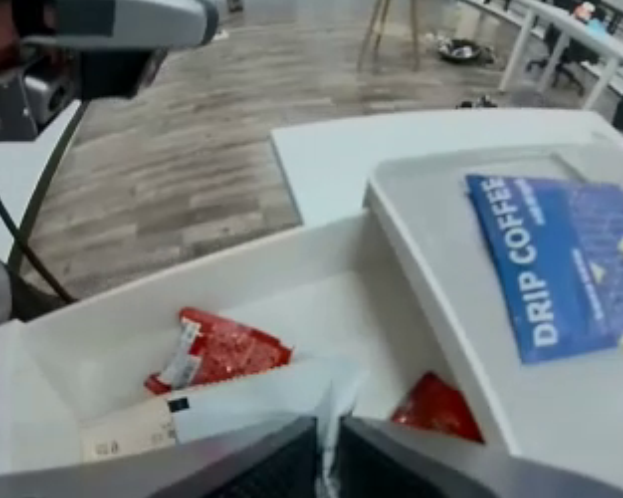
### Could you check which is nearer to the camera, the point at (96, 269) or the grey tray at pixel (488, 353)? Format: JSON
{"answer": "grey tray at pixel (488, 353)"}

### i need the depth for the point at (349, 222)
In inches, please. Format: JSON
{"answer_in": 5.9}

### What is the depth value of the blue drip-coffee packet at pixel (568, 261), in inches? Format: JSON
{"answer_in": 4.2}

### How far into the scene is the point at (74, 160), counting from the camera, in inches? Format: JSON
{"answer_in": 62.5}

### closest to cam between the point at (267, 212) and the point at (277, 30)? Format: JSON
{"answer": "point at (267, 212)"}

### Tell me how far into the scene the point at (512, 315) sits, measured from the camera. In inches, please. Format: JSON
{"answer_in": 4.0}

